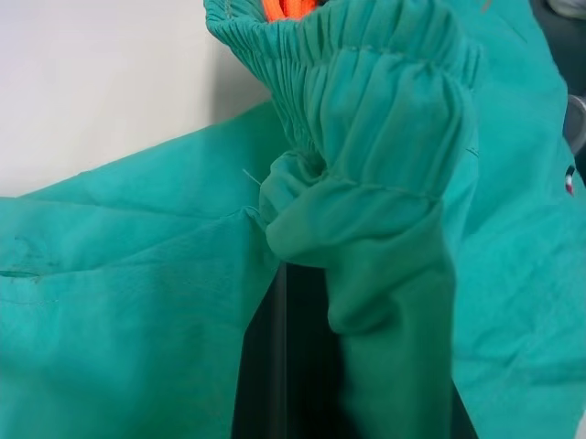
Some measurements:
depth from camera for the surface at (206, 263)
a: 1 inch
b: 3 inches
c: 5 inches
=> c
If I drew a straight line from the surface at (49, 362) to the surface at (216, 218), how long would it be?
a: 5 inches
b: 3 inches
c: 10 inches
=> b
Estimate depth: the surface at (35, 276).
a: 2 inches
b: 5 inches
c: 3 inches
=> b
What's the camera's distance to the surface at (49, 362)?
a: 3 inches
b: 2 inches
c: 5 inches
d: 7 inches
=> c
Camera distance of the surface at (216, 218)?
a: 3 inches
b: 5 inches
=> b
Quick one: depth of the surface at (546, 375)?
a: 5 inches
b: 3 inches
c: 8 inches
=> a
